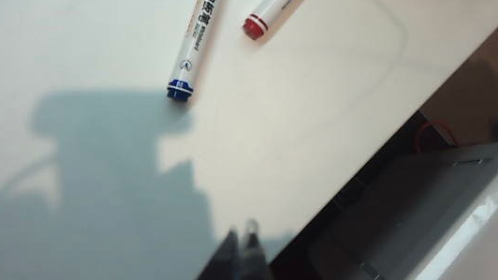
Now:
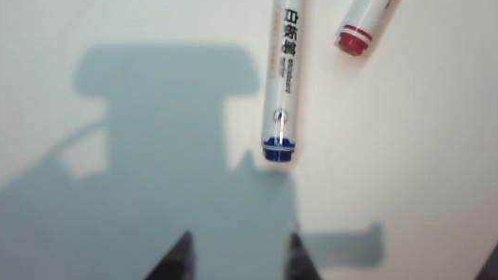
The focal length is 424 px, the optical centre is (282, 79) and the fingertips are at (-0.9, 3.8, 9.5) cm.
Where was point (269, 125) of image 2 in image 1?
[176, 71]
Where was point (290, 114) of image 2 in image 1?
[194, 66]
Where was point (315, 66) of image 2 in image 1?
[223, 40]
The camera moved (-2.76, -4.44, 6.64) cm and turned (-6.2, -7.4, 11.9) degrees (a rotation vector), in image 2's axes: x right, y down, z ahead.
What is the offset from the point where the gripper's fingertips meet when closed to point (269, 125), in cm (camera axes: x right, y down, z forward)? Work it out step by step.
In image 1: (176, 71)
Lens distortion: small
Corrected for the turn = (176, 71) rotated by (6.2, 7.4, -11.9) degrees = (228, 42)
Disparity in y = 42 - 125 = -83 px
Pixels from centre = 42 - 79 = -37 px
Depth = (focal length * move down - pixels from centre * move ahead) / disparity = (424 * (-4.44) - (-37) * 6.64) / (-83) = (-1882.56 - (-245.68)) / (-83) = -1636.88 / (-83) = 19.7 cm
Right of the camera = (x - centre x) * depth / focal length = (269 - 282) * 19.7 / 424 = -0.6 cm
Down from the camera = (y - centre y) * depth / focal length = (125 - 79) * 19.7 / 424 = 2.1 cm
From the fingertips = (right, down, depth) - fingertips = (-0.6, 2.1, 19.7) - (-0.9, 3.8, 9.5) = (0.3, -1.7, 10.2) cm
Between the fingers? no
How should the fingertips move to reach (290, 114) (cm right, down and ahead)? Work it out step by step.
In image 1: (194, 66)
Lens distortion: small
Corrected for the turn = (194, 66) rotated by (6.2, 7.4, -11.9) degrees = (244, 33)
Disparity in y = 33 - 114 = -81 px
Pixels from centre = 33 - 79 = -46 px
Depth = (focal length * move down - pixels from centre * move ahead) / disparity = (424 * (-4.44) - (-46) * 6.64) / (-81) = (-1882.56 - (-305.44)) / (-81) = -1577.12 / (-81) = 19.5 cm
Right of the camera = (x - centre x) * depth / focal length = (290 - 282) * 19.5 / 424 = 0.4 cm
Down from the camera = (y - centre y) * depth / focal length = (114 - 79) * 19.5 / 424 = 1.6 cm
From the fingertips = (right, down, depth) - fingertips = (0.4, 1.6, 19.5) - (-0.9, 3.8, 9.5) = (1.3, -2.2, 10.0) cm
Between the fingers? no
